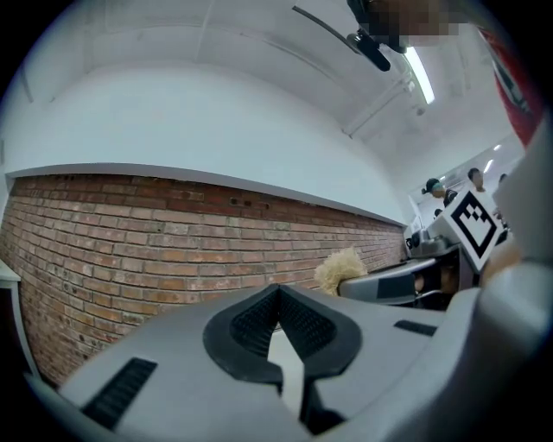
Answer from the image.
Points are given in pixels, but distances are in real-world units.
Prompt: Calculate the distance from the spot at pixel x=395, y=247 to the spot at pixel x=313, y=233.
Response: approx. 184.2cm

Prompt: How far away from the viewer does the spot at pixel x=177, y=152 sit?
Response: approx. 48.3cm

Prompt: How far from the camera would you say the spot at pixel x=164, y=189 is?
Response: approx. 53.4cm

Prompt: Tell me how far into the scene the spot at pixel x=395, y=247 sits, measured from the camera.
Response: approx. 164.7cm

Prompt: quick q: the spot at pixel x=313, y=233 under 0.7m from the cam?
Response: no

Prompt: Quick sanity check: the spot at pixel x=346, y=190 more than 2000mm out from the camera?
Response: no

